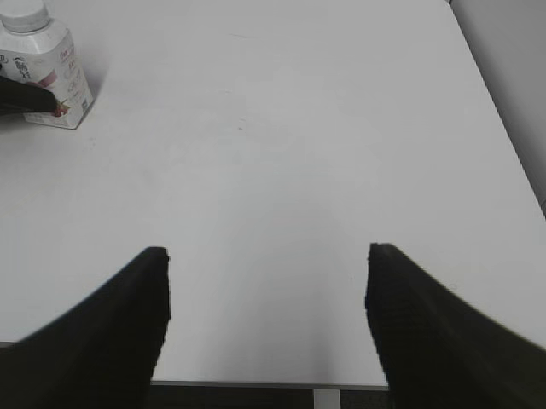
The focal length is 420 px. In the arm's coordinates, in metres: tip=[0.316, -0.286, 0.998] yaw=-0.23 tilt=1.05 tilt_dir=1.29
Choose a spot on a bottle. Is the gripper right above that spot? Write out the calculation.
Bottle: at (38, 57)
Spot straight below the gripper: (242, 407)
Error right in the image: about -0.199 m
Error up in the image: about 0.286 m
Image right, in the arm's axes = (cos(yaw), sin(yaw)) = (cos(-0.23), sin(-0.23)) = (0.974, -0.228)
Image up, in the arm's axes = (-sin(yaw), cos(yaw)) = (0.228, 0.974)
Move = error right * image right + error up * image up = -0.199 * (0.974, -0.228) + 0.286 * (0.228, 0.974) = (-0.129, 0.324) m
Goal = tip + move = (0.316, -0.286) + (-0.129, 0.324) = (0.187, 0.038) m
Distance to move = sqrt((-0.129)^2 + 0.324^2) = 0.349 m
Lined up (within 0.02 m)? 0.349 >= 0.02, so no
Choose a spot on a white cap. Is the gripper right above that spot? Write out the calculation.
White cap: at (21, 16)
Spot straight below the gripper: (242, 407)
Error right in the image: about -0.207 m
Error up in the image: about 0.299 m
Image right, in the arm's axes = (cos(yaw), sin(yaw)) = (cos(-0.23), sin(-0.23)) = (0.974, -0.228)
Image up, in the arm's axes = (-sin(yaw), cos(yaw)) = (0.228, 0.974)
Move = error right * image right + error up * image up = -0.207 * (0.974, -0.228) + 0.299 * (0.228, 0.974) = (-0.133, 0.338) m
Goal = tip + move = (0.316, -0.286) + (-0.133, 0.338) = (0.183, 0.052) m
Distance to move = sqrt((-0.133)^2 + 0.338^2) = 0.363 m
Lined up (within 0.02 m)? 0.363 >= 0.02, so no
